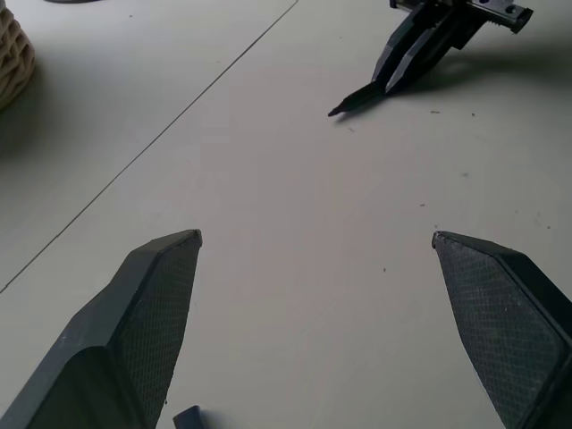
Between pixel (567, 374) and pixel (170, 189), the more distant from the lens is pixel (170, 189).
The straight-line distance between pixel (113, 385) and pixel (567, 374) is 7.5 cm.
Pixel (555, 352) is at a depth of 5.9 cm.
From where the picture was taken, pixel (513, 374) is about 6.8 cm away.
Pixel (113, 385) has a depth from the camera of 5.9 cm.
